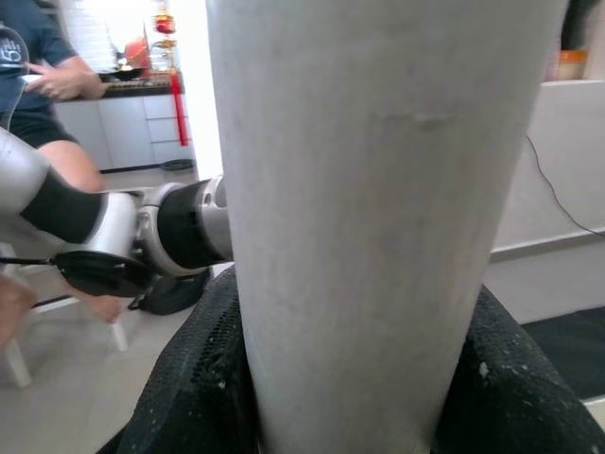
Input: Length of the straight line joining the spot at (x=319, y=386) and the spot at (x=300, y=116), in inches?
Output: 1.5 inches
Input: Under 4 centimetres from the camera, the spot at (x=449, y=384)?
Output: no
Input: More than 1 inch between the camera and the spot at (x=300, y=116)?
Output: yes
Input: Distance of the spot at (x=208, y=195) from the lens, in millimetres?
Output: 267 millimetres
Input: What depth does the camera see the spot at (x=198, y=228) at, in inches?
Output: 10.6 inches
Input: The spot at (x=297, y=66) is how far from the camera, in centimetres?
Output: 4.6 centimetres
